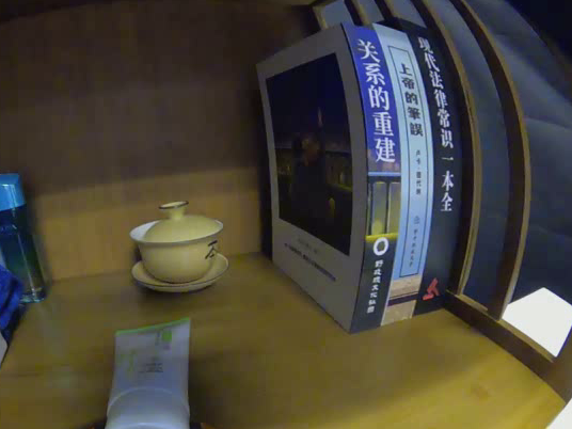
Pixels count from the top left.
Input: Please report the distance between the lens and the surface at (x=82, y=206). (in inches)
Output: It's 13.1 inches away.
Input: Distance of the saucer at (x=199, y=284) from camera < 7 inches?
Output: No
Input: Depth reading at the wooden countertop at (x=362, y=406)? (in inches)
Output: Maybe 7.4 inches.
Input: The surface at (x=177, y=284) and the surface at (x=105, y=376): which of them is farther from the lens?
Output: The more distant is the surface at (x=177, y=284).
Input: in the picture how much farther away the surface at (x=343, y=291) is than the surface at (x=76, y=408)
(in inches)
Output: By about 4.9 inches.
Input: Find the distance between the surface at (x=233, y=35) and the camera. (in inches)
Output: I'd estimate 14.7 inches.
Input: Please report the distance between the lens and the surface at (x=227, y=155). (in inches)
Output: The camera is 15.6 inches from the surface at (x=227, y=155).
